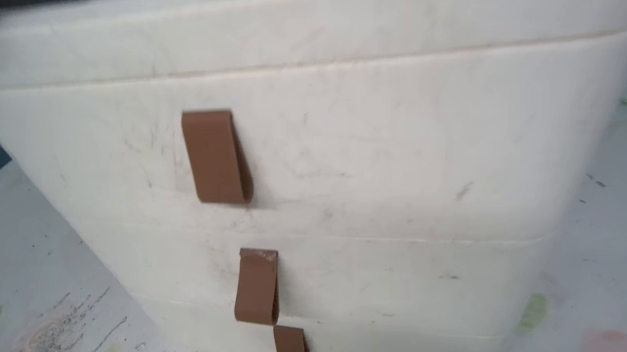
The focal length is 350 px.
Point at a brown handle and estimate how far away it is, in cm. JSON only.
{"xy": [222, 180], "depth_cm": 13.9}
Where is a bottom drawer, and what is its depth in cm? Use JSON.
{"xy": [370, 351], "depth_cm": 22.7}
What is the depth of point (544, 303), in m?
0.27
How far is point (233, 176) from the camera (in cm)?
13.7
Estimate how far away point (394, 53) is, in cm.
10.5
